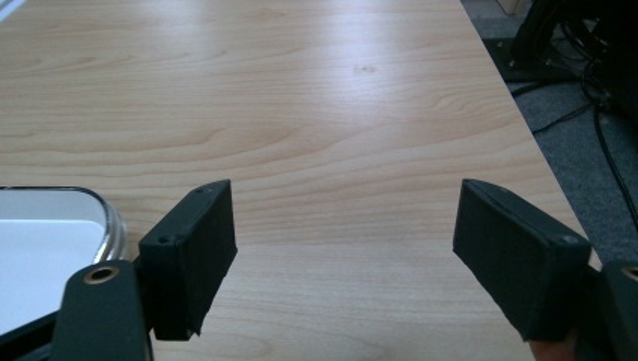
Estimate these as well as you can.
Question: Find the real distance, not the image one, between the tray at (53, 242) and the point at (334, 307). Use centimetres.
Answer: About 14.9 cm.

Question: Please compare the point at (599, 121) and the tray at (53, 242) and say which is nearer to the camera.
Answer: The tray at (53, 242) sits closer.

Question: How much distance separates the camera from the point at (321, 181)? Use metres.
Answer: It's about 0.188 m away.

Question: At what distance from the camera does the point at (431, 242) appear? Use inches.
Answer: Maybe 6.3 in.

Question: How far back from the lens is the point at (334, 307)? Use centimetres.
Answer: 14.5 cm or so.

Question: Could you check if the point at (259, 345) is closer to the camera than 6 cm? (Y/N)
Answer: N

